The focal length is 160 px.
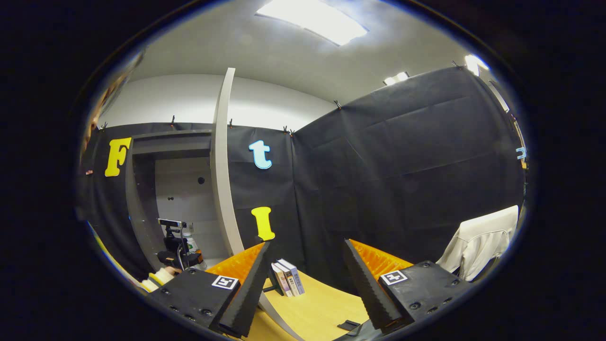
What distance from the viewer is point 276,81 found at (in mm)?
1306

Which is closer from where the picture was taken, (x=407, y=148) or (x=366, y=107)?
(x=407, y=148)

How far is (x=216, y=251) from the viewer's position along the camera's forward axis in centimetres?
48.8

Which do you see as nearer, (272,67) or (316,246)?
(316,246)

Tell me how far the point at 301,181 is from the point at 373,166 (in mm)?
495

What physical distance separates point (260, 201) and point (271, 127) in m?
0.643

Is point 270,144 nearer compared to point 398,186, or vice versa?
point 398,186

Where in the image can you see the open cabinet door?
(219, 166)

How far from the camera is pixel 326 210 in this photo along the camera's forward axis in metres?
0.902

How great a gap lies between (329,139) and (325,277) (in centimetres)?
110.9

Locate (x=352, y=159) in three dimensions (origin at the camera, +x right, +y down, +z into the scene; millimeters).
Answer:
(266, -90, 790)

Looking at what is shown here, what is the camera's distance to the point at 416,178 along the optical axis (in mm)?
550

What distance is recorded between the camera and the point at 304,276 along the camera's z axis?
0.599 m

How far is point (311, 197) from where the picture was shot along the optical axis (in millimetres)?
984

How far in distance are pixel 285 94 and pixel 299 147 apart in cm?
76.7

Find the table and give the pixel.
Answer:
[322, 308]

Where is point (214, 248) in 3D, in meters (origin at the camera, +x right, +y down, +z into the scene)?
(-0.381, 0.360, 0.488)

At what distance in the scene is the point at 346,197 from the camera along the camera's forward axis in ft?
2.651

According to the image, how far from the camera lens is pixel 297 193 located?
1.021 metres
